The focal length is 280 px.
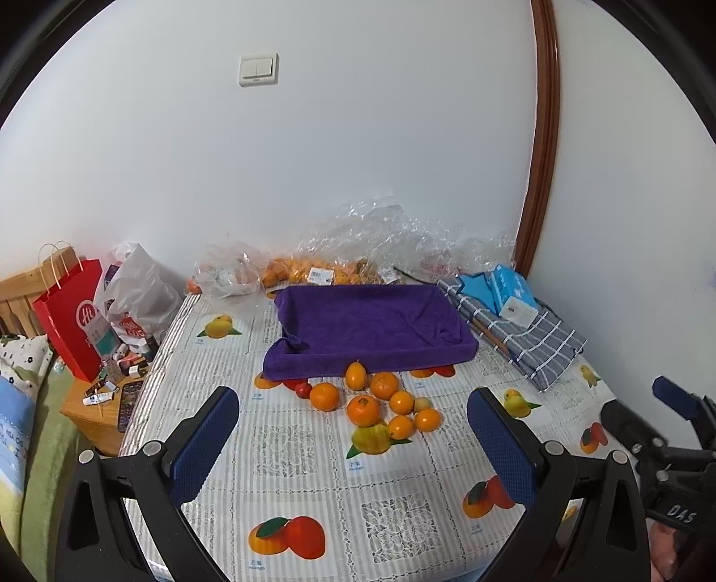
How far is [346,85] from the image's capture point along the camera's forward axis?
0.480 m

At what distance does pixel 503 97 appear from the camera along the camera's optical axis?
51.2 centimetres

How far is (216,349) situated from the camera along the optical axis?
0.438 m

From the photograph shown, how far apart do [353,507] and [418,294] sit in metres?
0.449

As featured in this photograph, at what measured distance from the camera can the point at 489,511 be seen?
23.7cm

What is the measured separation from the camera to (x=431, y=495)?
0.263 m

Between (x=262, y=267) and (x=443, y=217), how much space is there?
0.498 m

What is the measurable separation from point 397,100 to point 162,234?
0.694 metres

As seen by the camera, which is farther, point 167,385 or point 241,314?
point 241,314

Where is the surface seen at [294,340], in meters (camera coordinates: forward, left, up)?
(0.441, 0.096, -0.049)

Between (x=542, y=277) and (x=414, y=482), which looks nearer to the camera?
(x=414, y=482)

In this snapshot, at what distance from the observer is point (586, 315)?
561mm

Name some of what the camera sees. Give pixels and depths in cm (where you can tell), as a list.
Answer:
- small red fruit (303, 391): 37.1 cm
- cluttered stool (105, 394)
- red paper bag (74, 320)

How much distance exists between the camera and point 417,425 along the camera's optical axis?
338mm

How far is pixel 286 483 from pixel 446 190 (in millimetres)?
737

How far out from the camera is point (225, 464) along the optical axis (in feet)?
0.898

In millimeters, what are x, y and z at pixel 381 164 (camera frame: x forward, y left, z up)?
(607, -67, 359)

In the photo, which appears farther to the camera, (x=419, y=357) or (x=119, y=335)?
(x=119, y=335)
